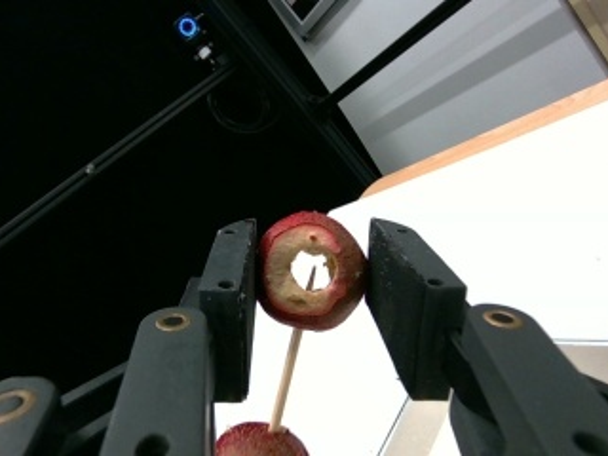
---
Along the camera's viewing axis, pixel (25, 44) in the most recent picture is 1.13 m out.
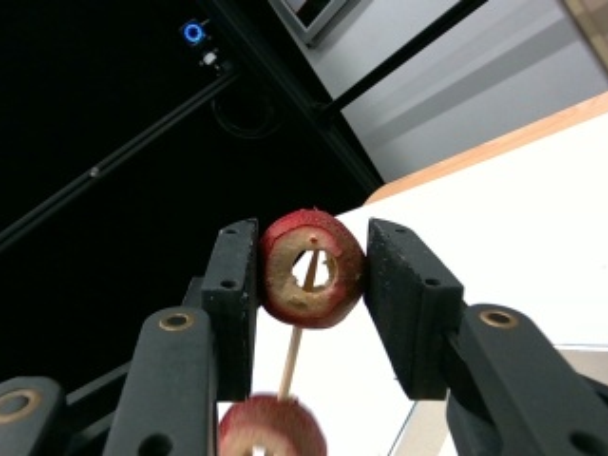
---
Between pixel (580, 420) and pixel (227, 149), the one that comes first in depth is pixel (580, 420).
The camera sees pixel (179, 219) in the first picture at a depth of 1.30 m.
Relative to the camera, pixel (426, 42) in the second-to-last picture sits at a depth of 1.48 m.
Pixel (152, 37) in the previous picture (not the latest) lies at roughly 1.37 m from the camera.
